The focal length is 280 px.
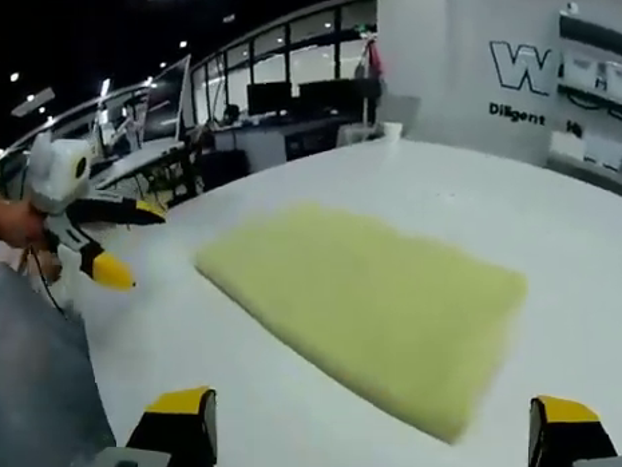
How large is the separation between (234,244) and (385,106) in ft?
7.80

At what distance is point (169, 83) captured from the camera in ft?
2.18

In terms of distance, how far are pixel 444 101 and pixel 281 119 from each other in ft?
4.98

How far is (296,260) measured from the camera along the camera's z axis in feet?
1.12

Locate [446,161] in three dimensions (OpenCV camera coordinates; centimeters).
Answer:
(38.4, -22.3, 74.5)

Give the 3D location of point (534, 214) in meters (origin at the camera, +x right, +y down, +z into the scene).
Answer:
(0.405, -0.048, 0.404)

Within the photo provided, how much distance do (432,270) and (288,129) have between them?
212.7 cm

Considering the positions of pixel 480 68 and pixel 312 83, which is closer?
pixel 480 68

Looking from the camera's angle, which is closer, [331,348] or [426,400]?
[426,400]

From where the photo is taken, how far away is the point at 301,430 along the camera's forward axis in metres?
0.16

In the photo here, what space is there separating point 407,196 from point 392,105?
2.09 m

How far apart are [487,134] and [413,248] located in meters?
2.49

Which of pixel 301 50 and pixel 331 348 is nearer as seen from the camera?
pixel 331 348

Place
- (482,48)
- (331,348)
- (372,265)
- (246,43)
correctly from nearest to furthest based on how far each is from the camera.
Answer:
(331,348), (372,265), (482,48), (246,43)

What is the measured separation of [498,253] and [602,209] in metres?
0.49

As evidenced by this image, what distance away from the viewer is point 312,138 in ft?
7.79

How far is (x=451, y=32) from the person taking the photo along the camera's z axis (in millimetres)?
1864

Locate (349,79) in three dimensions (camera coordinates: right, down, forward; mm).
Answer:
(393, -1958, 3189)

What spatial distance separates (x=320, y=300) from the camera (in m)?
0.27

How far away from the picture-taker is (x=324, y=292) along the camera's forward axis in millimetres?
282

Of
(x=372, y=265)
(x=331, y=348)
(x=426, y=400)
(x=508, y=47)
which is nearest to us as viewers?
(x=426, y=400)

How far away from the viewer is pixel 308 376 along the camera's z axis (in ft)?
0.64

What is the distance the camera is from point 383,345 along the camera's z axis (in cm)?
21.0
